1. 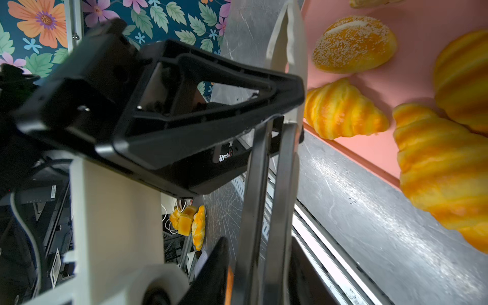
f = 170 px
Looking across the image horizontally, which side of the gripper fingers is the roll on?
Right
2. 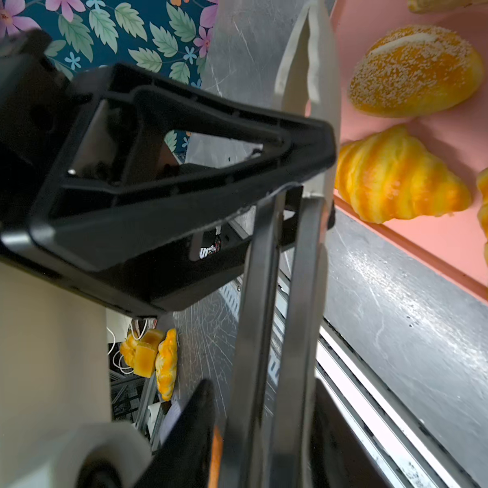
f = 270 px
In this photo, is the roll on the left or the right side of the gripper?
Right
